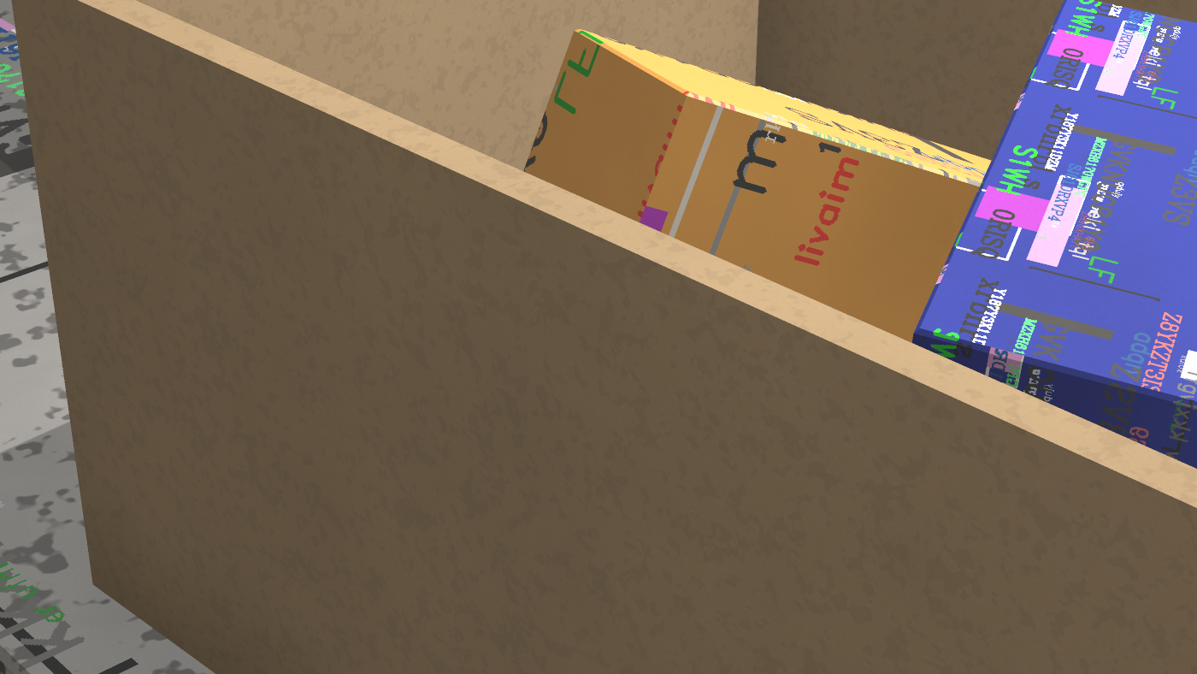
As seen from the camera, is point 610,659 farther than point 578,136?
No

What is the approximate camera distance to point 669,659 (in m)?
0.409

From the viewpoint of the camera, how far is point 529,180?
1.305 feet

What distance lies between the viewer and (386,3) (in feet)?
1.854

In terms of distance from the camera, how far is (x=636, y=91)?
48.5 centimetres

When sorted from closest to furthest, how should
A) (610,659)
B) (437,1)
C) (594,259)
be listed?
(594,259)
(610,659)
(437,1)

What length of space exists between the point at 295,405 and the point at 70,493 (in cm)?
16.6

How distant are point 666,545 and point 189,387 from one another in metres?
0.150

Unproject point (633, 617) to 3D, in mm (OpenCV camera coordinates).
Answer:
(7, 53, 412)

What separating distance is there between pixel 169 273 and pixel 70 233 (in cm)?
4.0

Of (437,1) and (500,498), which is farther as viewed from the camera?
(437,1)

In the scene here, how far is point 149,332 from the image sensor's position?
1.654 ft

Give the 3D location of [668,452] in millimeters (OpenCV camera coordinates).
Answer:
(12, 20, 387)

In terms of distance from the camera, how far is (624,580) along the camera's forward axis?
16.12 inches

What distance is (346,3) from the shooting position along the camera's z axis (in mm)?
555

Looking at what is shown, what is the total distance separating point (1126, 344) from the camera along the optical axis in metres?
0.374

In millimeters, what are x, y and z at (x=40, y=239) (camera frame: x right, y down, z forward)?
(-189, -33, 743)

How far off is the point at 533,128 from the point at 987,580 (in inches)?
12.12

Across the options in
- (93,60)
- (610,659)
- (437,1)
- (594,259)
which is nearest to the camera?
(594,259)

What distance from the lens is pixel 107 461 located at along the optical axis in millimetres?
543

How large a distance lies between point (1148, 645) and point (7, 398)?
420mm

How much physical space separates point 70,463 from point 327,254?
214 mm

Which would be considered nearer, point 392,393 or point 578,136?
point 392,393
